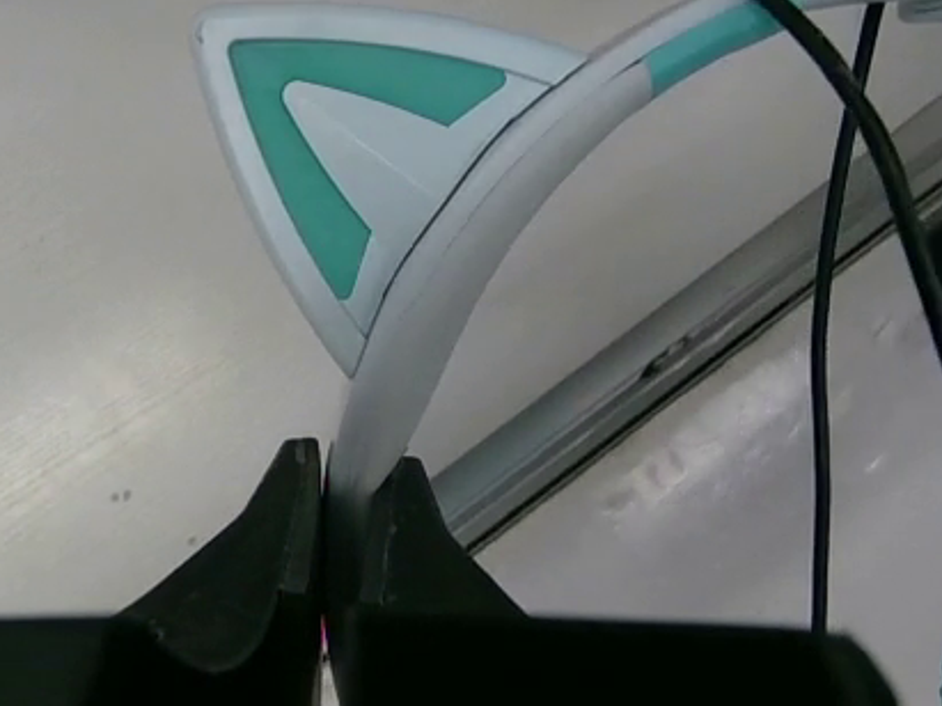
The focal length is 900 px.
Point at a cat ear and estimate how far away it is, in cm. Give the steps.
Location: (356, 115)
Opposite edges: (200, 19), (445, 201)
Apparent size = sqrt((445 - 200)^2 + (201 - 19)^2) = 305 px
True size ≈ 4.1 cm
Distance = focal length * true size / apparent size = 900 * 4.1 / 305 = 12.1 cm
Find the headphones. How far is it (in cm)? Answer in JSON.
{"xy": [397, 140], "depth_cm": 12.2}
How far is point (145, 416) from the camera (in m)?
0.436
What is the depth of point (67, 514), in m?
0.430
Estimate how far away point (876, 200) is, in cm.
49.5
